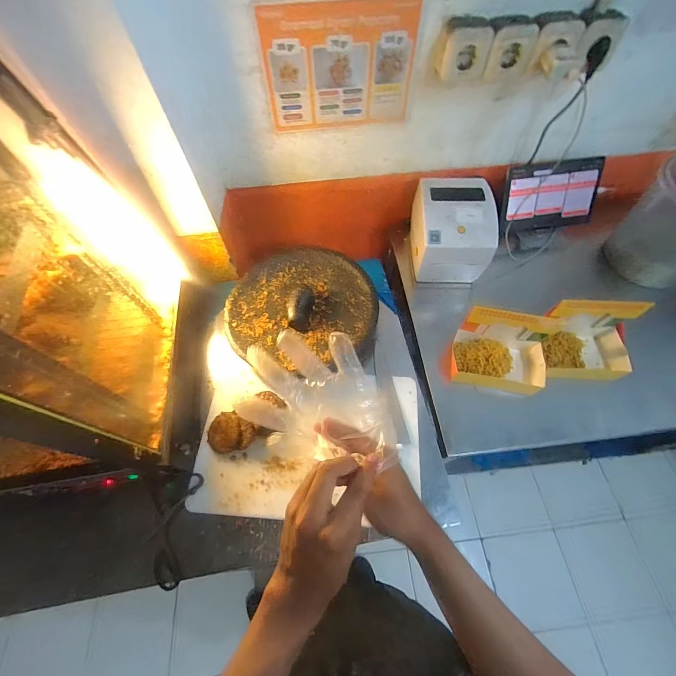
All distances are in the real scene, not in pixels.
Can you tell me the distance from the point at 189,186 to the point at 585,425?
96.4 centimetres

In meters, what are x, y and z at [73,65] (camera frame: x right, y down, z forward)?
(-0.378, -0.390, 0.469)

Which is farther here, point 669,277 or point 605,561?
point 605,561

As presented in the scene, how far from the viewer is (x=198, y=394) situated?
0.723 metres

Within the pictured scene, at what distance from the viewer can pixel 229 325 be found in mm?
744

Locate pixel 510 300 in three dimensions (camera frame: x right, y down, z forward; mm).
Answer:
(620, -134, 1181)

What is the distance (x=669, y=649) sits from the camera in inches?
49.60

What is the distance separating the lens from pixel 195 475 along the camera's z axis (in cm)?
64.6

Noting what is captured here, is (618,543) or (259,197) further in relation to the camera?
(618,543)

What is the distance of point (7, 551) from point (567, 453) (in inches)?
67.58

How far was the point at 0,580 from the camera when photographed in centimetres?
57.0

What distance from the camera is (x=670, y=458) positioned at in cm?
116.6

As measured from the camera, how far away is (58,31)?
437 mm

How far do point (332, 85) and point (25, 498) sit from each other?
94.4 cm

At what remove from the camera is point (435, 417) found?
71.0cm

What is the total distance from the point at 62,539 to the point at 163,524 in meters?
0.165

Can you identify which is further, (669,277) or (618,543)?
(618,543)

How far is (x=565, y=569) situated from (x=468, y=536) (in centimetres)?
36.0

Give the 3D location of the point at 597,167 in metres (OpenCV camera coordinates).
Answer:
(0.630, -0.413, 0.797)

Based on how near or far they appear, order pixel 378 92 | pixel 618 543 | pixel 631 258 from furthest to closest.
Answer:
pixel 618 543
pixel 631 258
pixel 378 92

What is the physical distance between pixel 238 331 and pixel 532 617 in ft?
5.154

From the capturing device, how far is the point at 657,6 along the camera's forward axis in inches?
23.20

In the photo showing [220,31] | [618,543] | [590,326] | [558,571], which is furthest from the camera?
[618,543]
